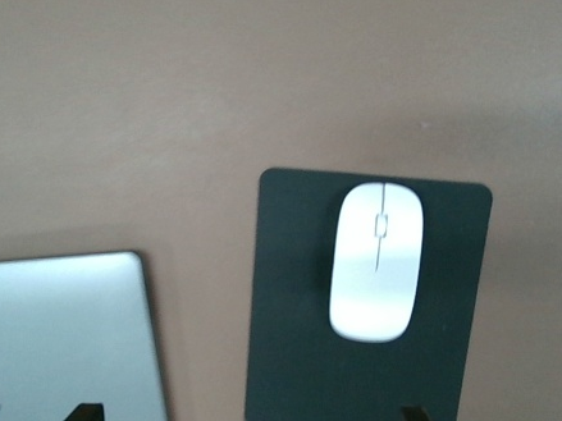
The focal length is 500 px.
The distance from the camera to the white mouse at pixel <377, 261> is 33.8 centimeters.
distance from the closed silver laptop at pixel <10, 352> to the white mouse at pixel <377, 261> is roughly 29.2 centimeters
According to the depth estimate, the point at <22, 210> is 37.4 centimeters from the camera.
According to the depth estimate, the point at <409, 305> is 34.4 centimeters from the camera.
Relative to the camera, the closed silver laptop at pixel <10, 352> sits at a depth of 38.1 centimeters.
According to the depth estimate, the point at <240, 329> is 37.5 centimeters from the camera.
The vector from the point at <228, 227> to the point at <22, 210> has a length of 15.7 centimeters.
